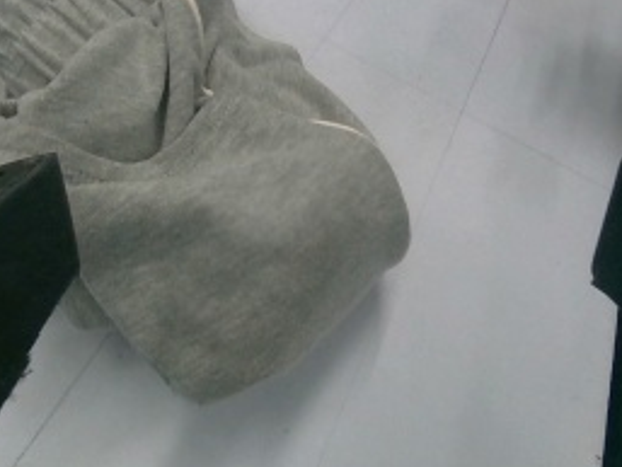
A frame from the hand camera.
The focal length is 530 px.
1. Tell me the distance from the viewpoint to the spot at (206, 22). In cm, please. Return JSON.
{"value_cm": 17.9}
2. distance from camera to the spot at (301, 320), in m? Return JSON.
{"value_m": 0.156}
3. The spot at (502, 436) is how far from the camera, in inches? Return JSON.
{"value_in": 8.5}
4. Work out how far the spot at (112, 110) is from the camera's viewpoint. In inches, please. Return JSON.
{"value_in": 5.6}
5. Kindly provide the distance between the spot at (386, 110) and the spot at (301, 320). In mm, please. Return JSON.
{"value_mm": 172}
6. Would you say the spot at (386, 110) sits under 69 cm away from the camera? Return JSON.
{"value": true}
